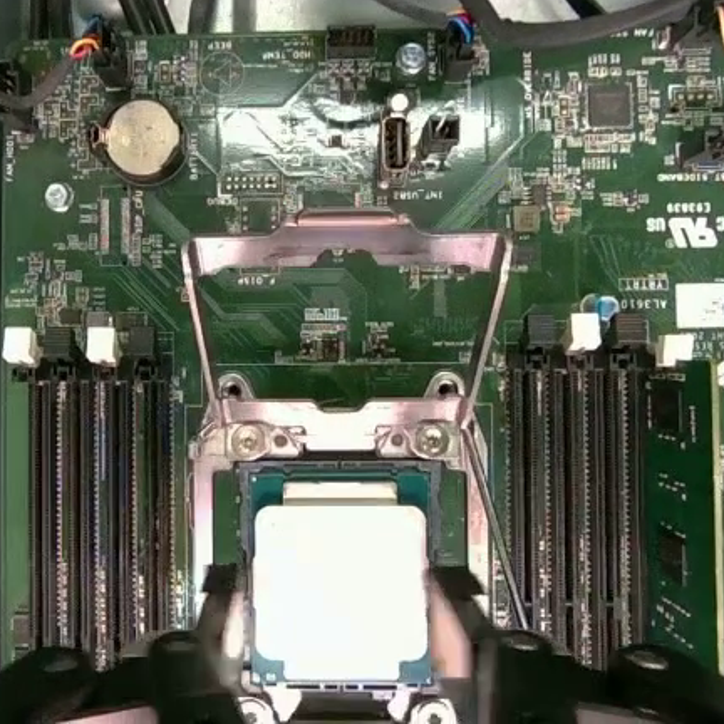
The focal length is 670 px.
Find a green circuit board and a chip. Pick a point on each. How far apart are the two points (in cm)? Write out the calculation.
Green circuit board: at (582, 146), depth ≈ 17.3 cm
Chip: at (607, 96), depth ≈ 17.3 cm
Difference across the image ≈ 1.5 cm
Depth difference = 17.3 − 17.3 = 0.0 cm
Distance = √(difference across the image² + depth difference²) = √(1.5² + 0.0²) = 1.5 cm
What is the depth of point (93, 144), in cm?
17.1
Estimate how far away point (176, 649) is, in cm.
10.4
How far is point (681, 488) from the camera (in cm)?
14.9
